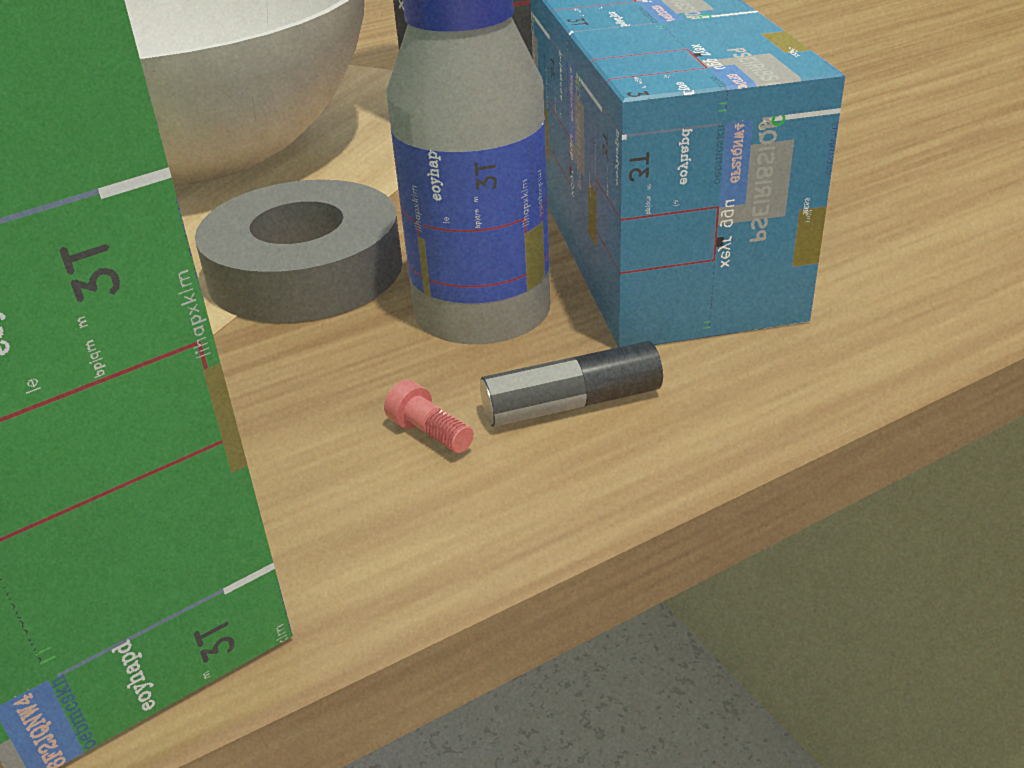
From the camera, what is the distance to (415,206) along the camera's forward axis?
29.7 cm

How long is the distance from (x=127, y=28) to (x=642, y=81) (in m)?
0.159

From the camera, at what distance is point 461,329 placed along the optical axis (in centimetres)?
31.5

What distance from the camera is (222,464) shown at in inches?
7.54

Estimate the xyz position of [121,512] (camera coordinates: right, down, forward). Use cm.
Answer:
(-7.0, 2.3, 18.3)

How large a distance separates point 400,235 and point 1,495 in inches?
9.02

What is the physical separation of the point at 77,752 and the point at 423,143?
173 mm

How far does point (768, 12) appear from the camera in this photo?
58.0cm

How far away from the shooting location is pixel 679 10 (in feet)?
1.065

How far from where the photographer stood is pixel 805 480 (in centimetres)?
27.1

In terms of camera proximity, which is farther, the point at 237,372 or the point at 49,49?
the point at 237,372

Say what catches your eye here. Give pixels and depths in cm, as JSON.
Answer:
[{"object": "battery", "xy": [571, 383], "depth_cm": 27.9}]

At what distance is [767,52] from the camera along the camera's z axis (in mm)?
288

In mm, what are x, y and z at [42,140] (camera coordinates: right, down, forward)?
(-67, -35, 146)

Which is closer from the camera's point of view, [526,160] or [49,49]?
[49,49]

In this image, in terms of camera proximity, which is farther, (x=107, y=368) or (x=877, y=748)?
(x=877, y=748)

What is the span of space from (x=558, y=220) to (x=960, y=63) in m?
0.256

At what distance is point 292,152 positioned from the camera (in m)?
0.447
